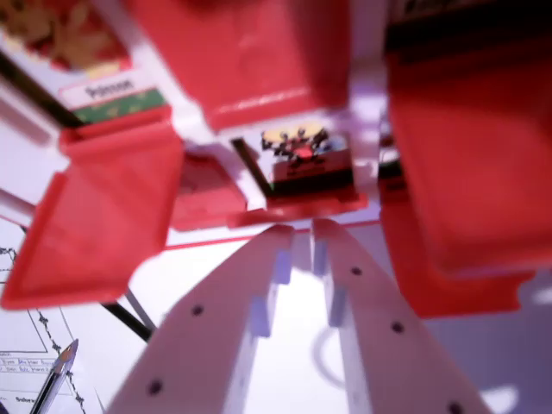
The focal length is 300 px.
the pen near 56,372 or the bench near 297,362 farther away	The pen
nearer item, the printed sheet near 26,344 vs the green strip near 116,97	The green strip
larger camera distance pixel 343,152 or pixel 226,243	Pixel 226,243
d(the pen near 56,372, the green strip near 116,97)	15.6 centimetres
3D dist pixel 530,347 to the bench near 297,362	8.3 centimetres
